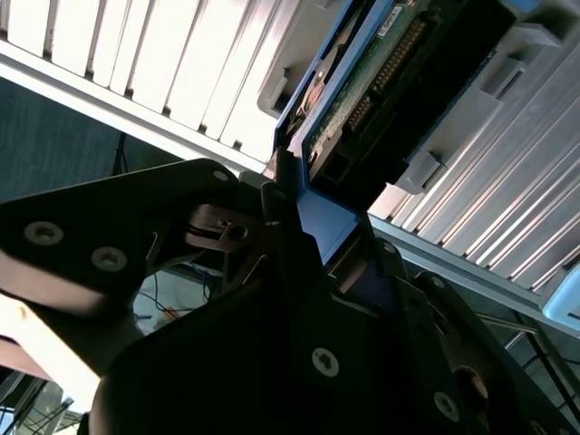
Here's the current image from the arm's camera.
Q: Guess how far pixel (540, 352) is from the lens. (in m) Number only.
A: 1.50
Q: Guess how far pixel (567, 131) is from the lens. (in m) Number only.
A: 0.37
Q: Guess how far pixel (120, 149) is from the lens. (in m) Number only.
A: 1.10
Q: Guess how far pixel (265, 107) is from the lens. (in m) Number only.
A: 0.35
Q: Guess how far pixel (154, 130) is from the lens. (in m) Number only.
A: 0.38
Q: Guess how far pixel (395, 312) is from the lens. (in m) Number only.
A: 0.09
